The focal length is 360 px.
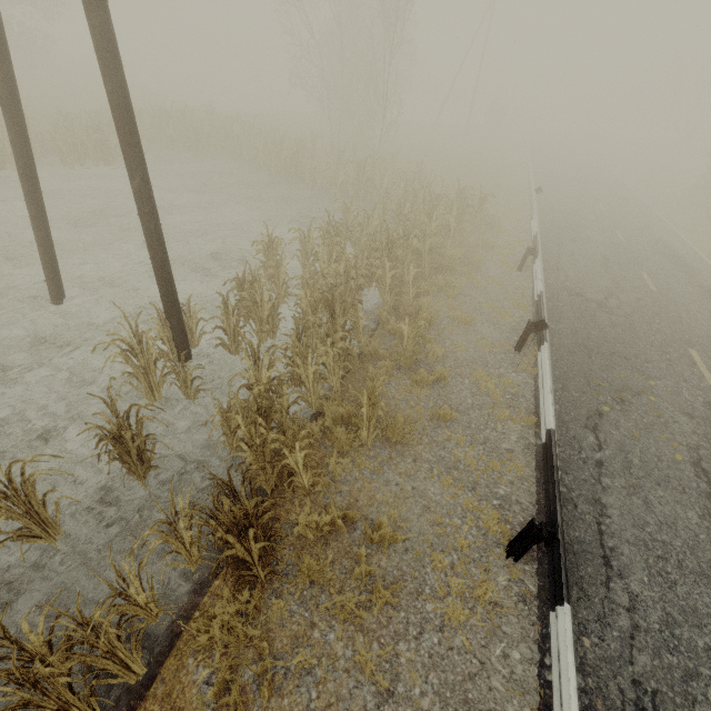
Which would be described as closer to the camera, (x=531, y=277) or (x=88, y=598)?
(x=88, y=598)

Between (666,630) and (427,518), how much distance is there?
9.62 ft

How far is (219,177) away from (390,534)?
1780 cm

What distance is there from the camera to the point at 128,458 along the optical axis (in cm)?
474

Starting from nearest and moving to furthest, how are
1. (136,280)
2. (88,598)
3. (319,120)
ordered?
1. (88,598)
2. (136,280)
3. (319,120)

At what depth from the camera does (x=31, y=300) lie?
8.32 m

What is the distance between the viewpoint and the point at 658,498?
220 inches

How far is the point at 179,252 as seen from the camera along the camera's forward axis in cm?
1091

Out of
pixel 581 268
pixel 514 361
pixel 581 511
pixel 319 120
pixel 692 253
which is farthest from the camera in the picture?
pixel 319 120

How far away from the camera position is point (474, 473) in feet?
19.0

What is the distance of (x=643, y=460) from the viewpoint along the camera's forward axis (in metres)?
6.14

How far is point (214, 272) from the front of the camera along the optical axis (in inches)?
404

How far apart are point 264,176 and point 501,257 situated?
1237 cm

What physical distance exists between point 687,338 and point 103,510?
13.5 meters

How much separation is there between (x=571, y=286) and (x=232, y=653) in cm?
1244

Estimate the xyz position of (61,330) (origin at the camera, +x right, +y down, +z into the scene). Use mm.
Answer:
(-6328, -538, 7656)

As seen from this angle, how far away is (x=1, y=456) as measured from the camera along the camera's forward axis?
17.6ft

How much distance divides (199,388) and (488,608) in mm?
5812

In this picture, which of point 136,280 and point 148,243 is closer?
point 148,243

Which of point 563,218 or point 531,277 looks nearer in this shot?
point 531,277

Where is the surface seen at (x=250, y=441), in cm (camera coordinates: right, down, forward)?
(-137, 112, 463)
